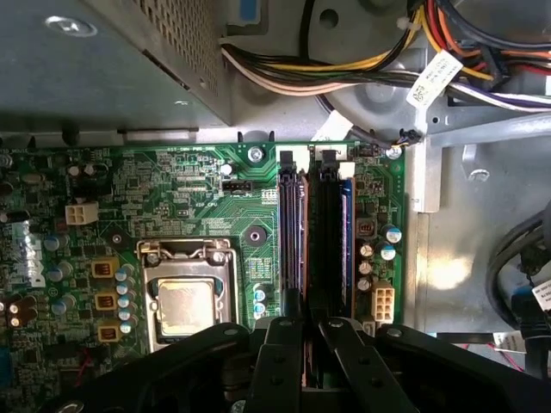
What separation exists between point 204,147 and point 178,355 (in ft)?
0.36

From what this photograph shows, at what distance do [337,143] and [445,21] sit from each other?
6.9 cm

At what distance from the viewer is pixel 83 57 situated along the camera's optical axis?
2.46 inches

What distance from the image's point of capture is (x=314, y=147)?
6.55 inches

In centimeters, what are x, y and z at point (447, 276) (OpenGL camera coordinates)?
(10.4, -4.0, -20.5)

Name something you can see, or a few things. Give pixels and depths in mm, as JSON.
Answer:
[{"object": "green motherboard", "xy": [189, 185], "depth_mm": 180}, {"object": "silver processor", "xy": [186, 308], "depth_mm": 184}]

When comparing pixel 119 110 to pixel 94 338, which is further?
pixel 94 338

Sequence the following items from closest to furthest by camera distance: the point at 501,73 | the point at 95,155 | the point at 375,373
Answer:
the point at 375,373 → the point at 501,73 → the point at 95,155

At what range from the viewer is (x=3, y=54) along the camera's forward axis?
60mm

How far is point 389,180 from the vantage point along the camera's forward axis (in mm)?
180

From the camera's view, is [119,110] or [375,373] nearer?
[375,373]

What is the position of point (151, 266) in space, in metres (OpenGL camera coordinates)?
(-0.067, -0.030, -0.182)

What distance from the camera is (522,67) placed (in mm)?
172

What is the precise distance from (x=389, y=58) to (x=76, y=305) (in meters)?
0.21

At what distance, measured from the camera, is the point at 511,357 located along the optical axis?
178mm

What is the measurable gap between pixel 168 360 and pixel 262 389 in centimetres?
3.0

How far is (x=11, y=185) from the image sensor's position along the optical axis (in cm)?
17.9

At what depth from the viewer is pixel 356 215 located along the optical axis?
17.8 cm
